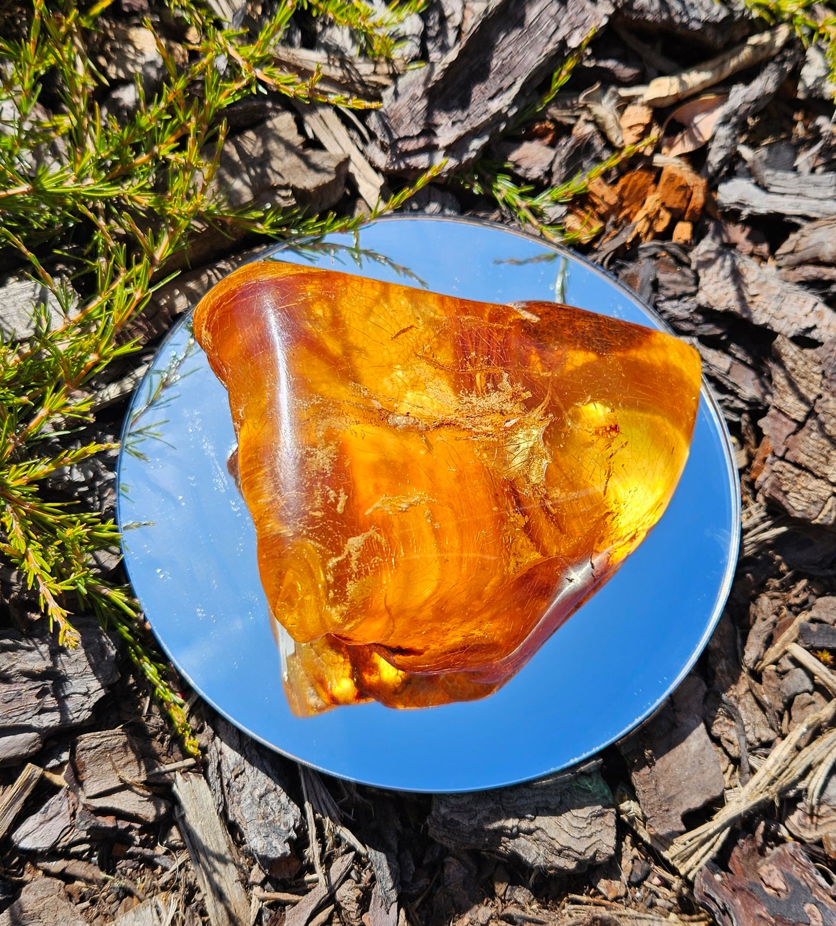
The estimated width of the amber colored resin specimen @ (435, 469) is 0.130 metres.
The nearer to the camera, of the amber colored resin specimen @ (435, 469) and the piece of tree bark @ (534, 821), is the amber colored resin specimen.
The real-world length of the piece of tree bark @ (534, 821) comes to approximately 0.061 metres.
